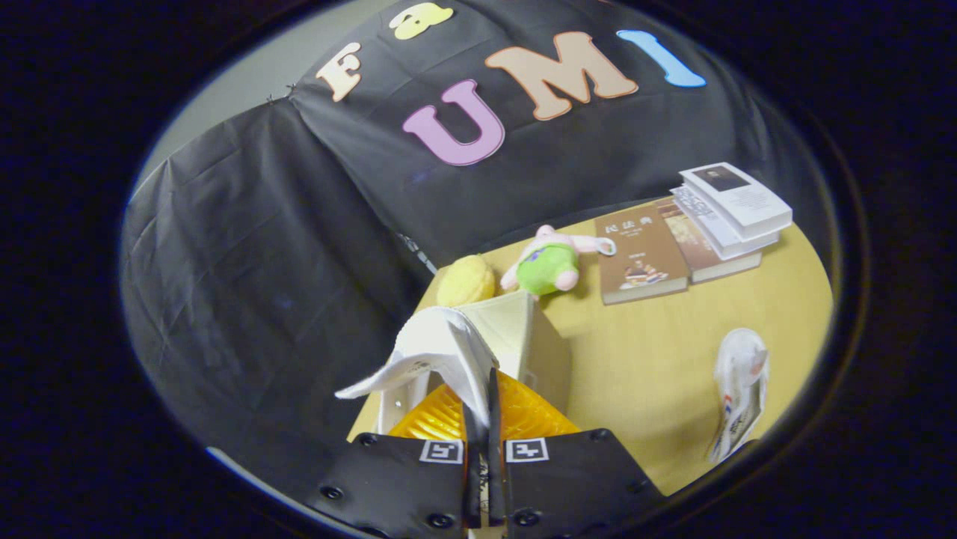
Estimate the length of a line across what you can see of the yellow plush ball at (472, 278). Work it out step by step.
Actual size: about 15.3 cm
Edges: (438, 285), (493, 274)
Size in the image = sqrt((493 - 438)^2 + (285 - 274)^2) = 56 px
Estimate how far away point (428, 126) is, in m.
0.67
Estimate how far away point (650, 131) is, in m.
0.47
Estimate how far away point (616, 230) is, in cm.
50.3
